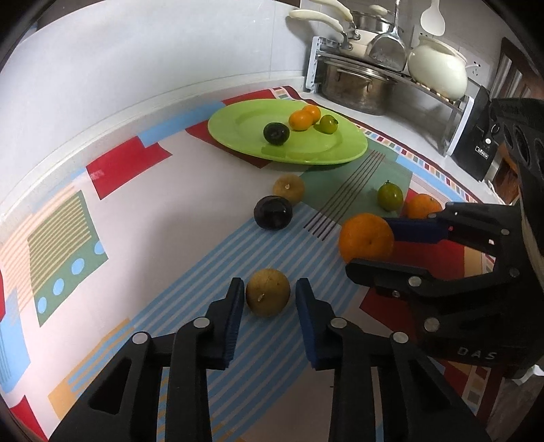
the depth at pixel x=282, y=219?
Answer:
15.2 cm.
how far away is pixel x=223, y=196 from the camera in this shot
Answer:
18.6 cm.
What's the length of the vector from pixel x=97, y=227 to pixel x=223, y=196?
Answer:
13.3 cm.
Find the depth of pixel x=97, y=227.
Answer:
15.2 cm.
